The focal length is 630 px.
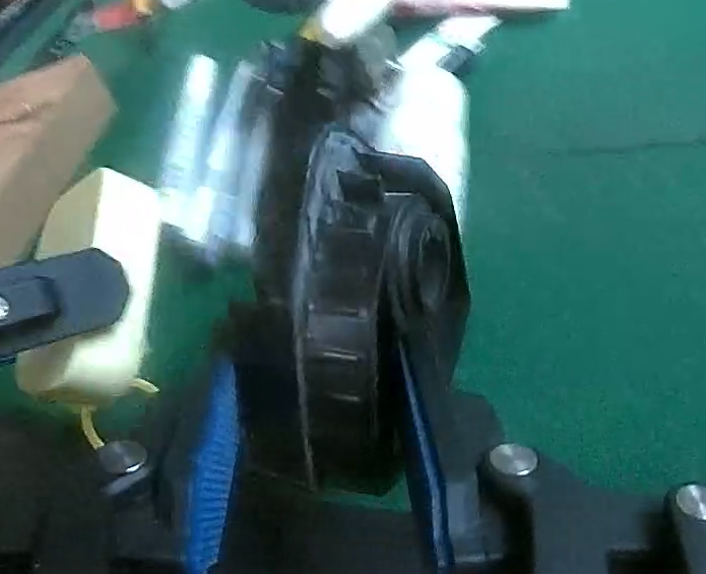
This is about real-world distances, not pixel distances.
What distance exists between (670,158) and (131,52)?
1.239 ft

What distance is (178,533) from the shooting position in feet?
0.234

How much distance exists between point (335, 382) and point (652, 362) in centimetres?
9.5

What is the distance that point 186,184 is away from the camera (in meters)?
0.252

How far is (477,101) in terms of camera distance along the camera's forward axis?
0.800ft

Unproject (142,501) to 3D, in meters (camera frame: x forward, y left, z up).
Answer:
(0.077, 0.027, -0.029)

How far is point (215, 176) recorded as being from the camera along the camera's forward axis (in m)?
0.251

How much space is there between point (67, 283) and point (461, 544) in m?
0.091

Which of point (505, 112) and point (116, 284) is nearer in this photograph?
point (116, 284)

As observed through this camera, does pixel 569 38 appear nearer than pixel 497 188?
No

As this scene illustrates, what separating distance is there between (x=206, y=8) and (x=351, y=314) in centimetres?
39.5

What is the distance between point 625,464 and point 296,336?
91mm

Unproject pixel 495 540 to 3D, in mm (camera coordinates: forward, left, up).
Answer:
(71, -17, -31)

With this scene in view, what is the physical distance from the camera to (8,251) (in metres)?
0.247

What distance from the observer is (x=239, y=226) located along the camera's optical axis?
22.9 cm

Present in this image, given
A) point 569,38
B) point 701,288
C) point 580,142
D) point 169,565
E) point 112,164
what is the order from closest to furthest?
point 169,565, point 701,288, point 580,142, point 569,38, point 112,164

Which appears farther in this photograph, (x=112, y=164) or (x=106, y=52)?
(x=106, y=52)

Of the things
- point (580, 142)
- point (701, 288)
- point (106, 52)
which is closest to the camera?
point (701, 288)

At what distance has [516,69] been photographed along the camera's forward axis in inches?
9.70

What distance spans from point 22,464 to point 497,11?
27.8 cm

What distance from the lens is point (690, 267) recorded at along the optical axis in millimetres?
163

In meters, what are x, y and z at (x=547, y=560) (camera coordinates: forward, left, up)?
(0.063, -0.022, -0.031)

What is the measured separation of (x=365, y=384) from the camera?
0.337 ft
